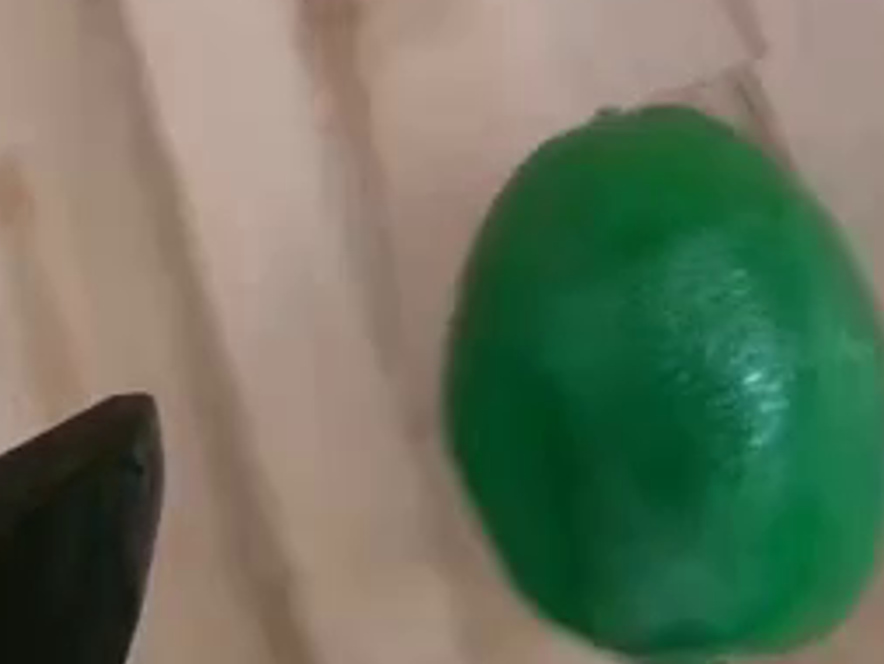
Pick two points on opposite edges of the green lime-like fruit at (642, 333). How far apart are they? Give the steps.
Real size ≈ 8.1 cm
Opposite edges: (555, 138), (785, 651)
Size in pixels = √((785 − 555)² + (651 − 138)²) = 562 px
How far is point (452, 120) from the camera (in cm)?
22.2
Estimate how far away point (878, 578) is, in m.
0.190
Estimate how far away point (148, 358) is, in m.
0.256
